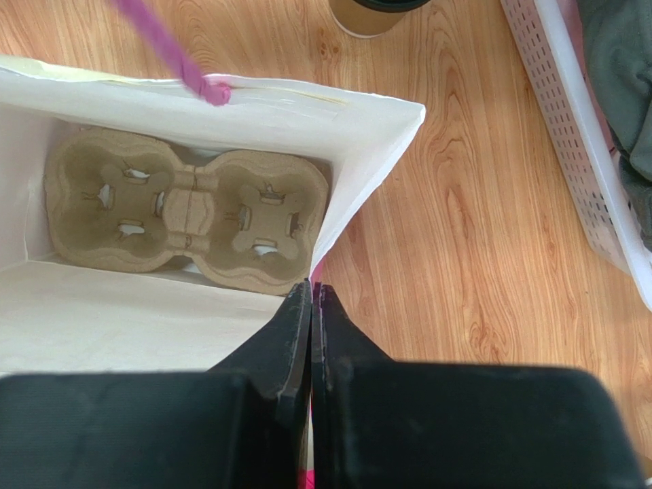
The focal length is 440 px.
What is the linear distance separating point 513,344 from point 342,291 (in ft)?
0.559

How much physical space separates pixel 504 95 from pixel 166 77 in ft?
0.976

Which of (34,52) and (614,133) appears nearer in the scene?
(614,133)

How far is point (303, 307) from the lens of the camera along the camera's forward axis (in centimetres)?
11.8

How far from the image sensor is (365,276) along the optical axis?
39.7 cm

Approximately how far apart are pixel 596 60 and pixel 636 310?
0.865 ft

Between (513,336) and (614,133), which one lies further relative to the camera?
(513,336)

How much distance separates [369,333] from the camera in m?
0.402

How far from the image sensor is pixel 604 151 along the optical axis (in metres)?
0.295

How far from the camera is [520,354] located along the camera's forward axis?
0.418 metres

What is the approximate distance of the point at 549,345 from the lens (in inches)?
16.54

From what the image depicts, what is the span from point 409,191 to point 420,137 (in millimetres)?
48

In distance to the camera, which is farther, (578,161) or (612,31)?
(578,161)

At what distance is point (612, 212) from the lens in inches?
11.85

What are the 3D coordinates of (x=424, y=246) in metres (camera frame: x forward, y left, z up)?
(0.400, -0.088, -0.002)

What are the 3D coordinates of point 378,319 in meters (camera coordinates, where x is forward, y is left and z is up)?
(0.402, -0.048, -0.068)

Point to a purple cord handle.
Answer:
(172, 61)

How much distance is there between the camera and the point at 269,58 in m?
0.372
